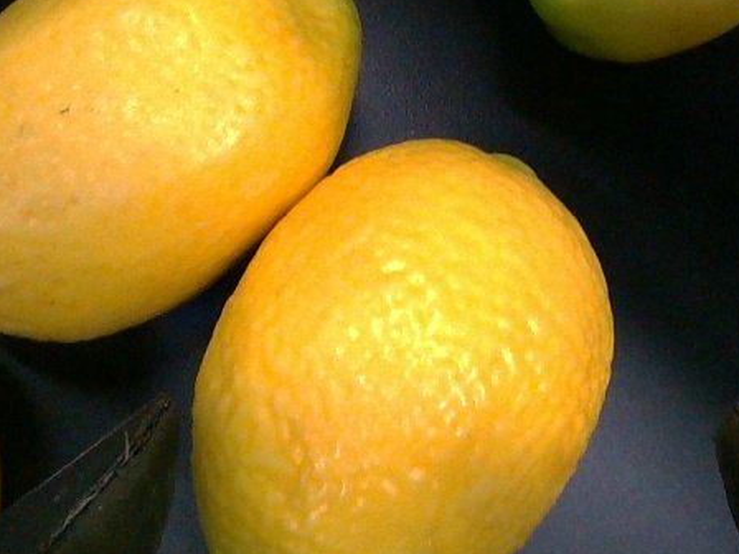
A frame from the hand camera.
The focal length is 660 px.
Comparing pixel <104, 475> and pixel <343, 106>, the more distant object is pixel <343, 106>.
From the camera's viewpoint, the farther of the lemon at <403, 403> and pixel <629, 521> is pixel <629, 521>.
The camera is separated from pixel <561, 373> by 3.5 inches.
In the real scene, the lemon at <403, 403> and pixel <343, 106> are separated by 2.1 inches, point to point.
The depth of pixel <56, 477> is 3.1 inches.
Pixel <560, 478> has a depth from the camera of 3.7 inches.
